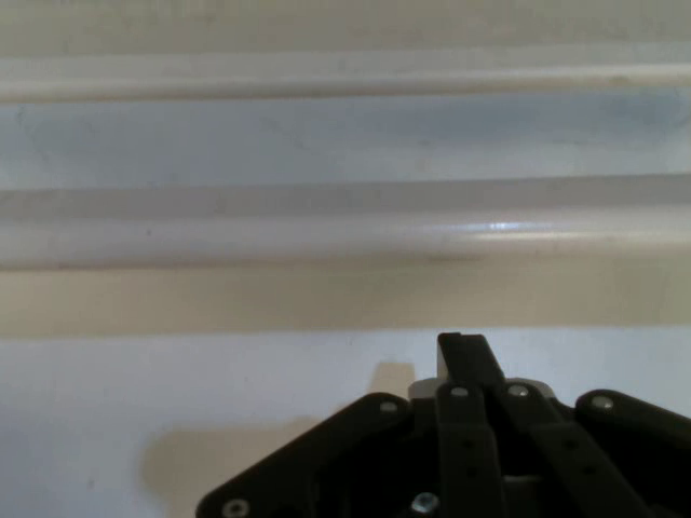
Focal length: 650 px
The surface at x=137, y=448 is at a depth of 0.268 m.
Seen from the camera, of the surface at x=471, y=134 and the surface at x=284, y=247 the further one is the surface at x=471, y=134.
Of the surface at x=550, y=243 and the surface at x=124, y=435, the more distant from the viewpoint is the surface at x=124, y=435.
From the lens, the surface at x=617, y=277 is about 0.281 m away.
